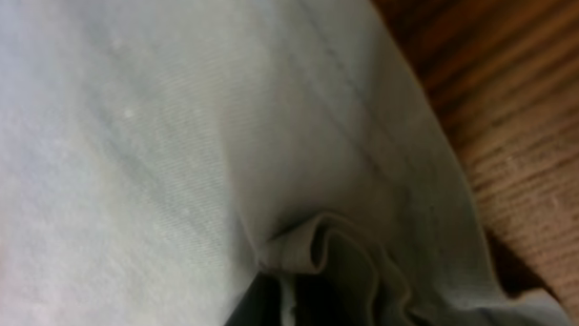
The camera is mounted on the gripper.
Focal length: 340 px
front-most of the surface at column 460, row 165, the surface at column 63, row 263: the surface at column 460, row 165
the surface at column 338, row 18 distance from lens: 65 millimeters
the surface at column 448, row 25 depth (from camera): 62 millimeters
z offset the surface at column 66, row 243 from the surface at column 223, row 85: 41 millimeters
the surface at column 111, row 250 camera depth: 114 millimeters
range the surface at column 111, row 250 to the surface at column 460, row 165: 108 millimeters
